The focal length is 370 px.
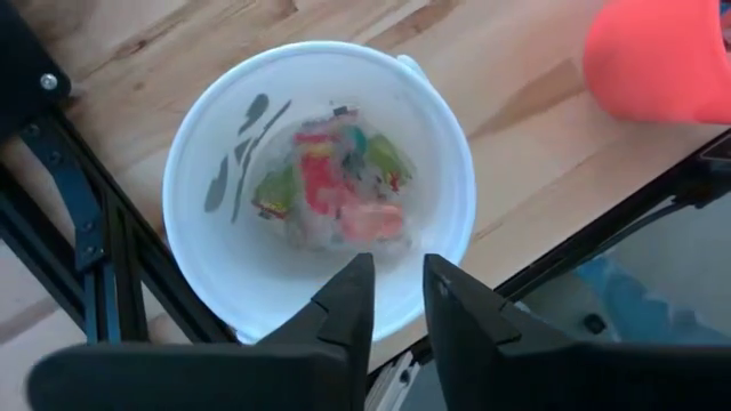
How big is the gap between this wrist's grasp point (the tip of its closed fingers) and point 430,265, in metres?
0.015

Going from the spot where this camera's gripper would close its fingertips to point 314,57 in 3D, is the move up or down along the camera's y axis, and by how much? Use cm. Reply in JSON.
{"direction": "up", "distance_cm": 8.8}

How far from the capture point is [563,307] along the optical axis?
0.331 metres

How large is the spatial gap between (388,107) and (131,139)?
19.0cm

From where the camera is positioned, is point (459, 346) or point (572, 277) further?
point (572, 277)

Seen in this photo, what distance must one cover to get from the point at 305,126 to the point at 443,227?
120 millimetres

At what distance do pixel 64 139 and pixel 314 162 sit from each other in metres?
0.165

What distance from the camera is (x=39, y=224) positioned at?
0.250m

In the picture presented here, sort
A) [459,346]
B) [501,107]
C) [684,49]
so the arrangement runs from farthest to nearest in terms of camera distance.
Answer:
[501,107] → [684,49] → [459,346]

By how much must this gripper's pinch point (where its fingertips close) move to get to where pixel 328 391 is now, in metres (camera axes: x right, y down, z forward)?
(-0.014, -0.001, -0.073)

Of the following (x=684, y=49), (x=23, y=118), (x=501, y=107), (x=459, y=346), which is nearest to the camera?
(x=459, y=346)

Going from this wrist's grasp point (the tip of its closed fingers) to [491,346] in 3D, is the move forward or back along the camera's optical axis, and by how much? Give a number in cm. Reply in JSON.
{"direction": "back", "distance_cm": 5.0}

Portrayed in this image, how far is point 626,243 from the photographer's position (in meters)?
0.334

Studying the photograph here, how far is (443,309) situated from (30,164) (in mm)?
310

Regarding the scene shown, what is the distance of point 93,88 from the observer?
0.845 ft

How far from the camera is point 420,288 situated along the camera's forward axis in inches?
7.56

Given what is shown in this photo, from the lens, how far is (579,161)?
0.313 meters

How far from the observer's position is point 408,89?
0.181m

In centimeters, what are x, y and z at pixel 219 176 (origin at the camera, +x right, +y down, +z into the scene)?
(-8.7, -1.9, 21.8)

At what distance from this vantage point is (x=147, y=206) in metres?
0.272

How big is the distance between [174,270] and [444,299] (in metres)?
0.245

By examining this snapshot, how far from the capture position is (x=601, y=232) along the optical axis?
0.325m

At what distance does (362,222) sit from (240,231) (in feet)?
0.265

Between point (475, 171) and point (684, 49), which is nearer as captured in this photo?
point (684, 49)

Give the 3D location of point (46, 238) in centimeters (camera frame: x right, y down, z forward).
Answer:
(-21.9, 2.0, 24.9)

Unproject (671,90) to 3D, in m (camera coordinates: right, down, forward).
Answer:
(0.195, -0.076, 0.235)

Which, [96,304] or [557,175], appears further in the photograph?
[557,175]
